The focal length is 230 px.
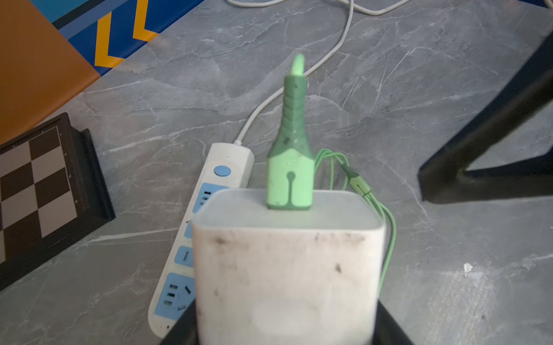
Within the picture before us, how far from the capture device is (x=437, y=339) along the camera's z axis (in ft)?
0.213

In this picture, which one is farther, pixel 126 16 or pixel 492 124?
pixel 126 16

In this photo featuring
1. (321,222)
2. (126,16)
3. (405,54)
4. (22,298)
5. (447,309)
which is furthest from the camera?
(126,16)

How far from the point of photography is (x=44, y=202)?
0.871 feet

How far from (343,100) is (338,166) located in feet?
0.339

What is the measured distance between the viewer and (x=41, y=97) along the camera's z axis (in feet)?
1.242

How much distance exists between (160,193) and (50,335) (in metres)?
0.162

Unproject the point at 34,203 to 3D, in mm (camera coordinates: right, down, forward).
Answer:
(-269, 33, 266)

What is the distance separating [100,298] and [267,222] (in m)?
0.288

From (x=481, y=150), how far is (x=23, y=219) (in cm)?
39.4

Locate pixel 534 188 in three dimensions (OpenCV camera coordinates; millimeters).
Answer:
(98, 6, 82)

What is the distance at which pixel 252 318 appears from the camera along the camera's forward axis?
6.3cm

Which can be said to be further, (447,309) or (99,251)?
(99,251)

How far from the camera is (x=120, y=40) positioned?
422mm

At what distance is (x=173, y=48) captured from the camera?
414 mm

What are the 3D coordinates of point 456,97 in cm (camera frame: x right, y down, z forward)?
(25.6, -10.1, 30.7)

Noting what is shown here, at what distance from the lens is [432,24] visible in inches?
14.61

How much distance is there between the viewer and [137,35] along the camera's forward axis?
0.439 m

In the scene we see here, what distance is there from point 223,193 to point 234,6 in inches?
19.47

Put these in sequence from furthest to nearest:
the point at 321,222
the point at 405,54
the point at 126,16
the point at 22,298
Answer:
the point at 126,16 → the point at 405,54 → the point at 22,298 → the point at 321,222

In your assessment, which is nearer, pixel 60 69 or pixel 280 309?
pixel 280 309

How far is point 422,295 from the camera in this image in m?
0.219

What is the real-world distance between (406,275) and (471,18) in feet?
1.403
